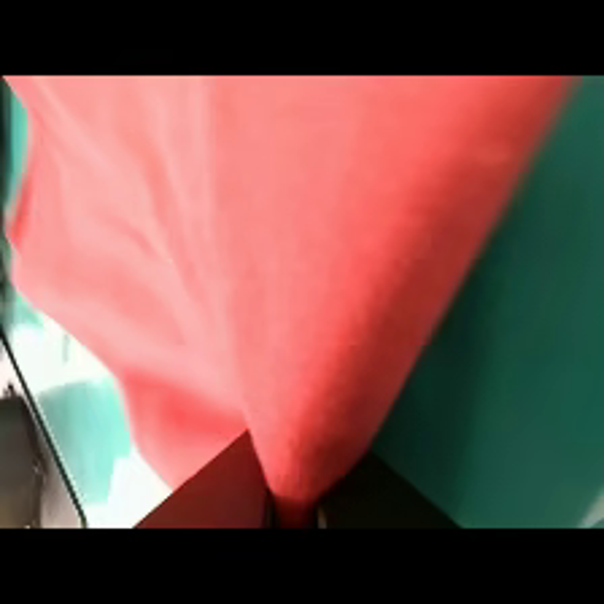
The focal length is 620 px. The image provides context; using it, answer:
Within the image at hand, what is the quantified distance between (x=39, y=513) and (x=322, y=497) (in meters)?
0.571

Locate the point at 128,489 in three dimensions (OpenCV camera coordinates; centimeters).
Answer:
(-8.5, 9.7, 39.0)

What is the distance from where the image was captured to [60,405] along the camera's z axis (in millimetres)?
484

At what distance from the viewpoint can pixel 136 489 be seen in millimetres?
378

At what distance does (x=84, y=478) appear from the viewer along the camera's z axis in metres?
0.470

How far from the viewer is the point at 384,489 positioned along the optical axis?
0.382 ft

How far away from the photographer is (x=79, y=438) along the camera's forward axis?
1.503 ft

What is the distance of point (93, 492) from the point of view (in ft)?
1.505

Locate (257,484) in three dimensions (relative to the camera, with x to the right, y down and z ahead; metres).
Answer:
(-0.001, 0.030, 0.123)

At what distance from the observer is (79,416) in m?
0.446

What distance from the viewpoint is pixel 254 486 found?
121mm

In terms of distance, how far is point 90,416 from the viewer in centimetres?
42.3

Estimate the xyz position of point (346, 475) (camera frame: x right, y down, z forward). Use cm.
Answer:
(1.7, 2.8, 12.3)
